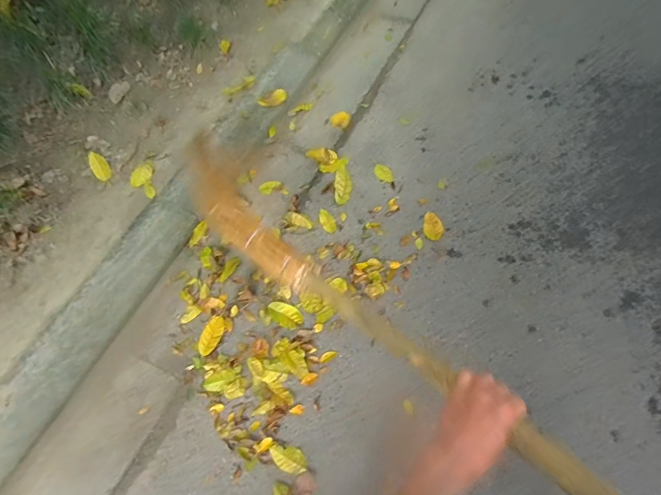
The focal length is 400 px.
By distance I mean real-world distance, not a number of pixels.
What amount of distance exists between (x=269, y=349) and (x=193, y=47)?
4.656 feet

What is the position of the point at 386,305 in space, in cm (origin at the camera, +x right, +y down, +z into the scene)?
(18.6, 19.0, 131.3)

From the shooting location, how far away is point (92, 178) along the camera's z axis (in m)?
1.603

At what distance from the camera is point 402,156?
162.2 centimetres

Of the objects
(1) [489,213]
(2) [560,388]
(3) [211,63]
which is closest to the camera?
(2) [560,388]

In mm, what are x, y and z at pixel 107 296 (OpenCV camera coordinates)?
(-734, 162, 1360)

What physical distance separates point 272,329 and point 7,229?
1019mm

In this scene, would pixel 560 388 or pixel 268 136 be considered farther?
pixel 268 136

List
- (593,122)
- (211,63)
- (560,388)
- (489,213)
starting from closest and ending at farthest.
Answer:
(560,388), (489,213), (593,122), (211,63)

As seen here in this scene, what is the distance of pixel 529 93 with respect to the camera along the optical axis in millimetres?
1692

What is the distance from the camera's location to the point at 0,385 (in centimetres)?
125.9

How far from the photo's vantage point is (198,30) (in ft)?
6.132

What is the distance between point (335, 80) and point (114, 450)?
1.646m

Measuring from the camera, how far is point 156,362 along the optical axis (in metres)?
1.293

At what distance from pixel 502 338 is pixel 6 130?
1859 mm

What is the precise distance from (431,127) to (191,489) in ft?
4.964

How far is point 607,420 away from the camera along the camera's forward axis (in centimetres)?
109.9

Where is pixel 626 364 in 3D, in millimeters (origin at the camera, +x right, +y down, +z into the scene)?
(866, 342, 1156)

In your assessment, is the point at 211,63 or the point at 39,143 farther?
the point at 211,63

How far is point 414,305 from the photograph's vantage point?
1301 mm

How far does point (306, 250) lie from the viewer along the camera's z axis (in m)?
1.439

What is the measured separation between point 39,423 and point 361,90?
1718 mm

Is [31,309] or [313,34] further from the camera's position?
[313,34]
